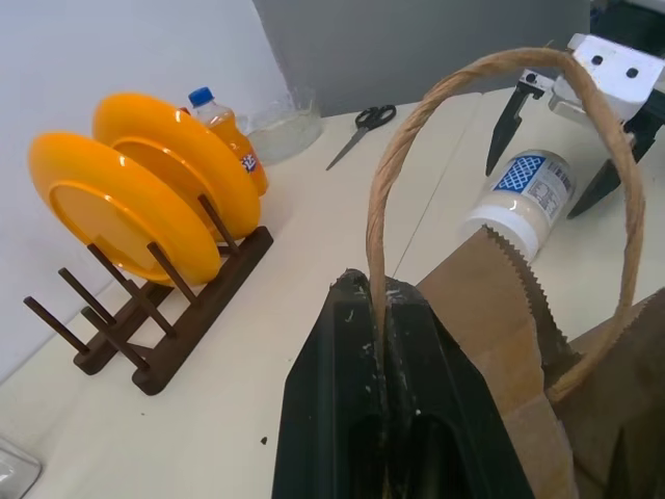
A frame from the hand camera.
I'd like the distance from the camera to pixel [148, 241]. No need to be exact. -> 36 cm.
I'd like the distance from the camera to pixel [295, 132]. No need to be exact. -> 69 cm.
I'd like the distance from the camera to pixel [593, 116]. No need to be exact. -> 8 cm.
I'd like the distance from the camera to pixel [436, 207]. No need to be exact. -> 42 cm.
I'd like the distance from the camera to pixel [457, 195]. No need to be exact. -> 42 cm.
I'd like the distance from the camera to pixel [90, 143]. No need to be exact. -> 33 cm.
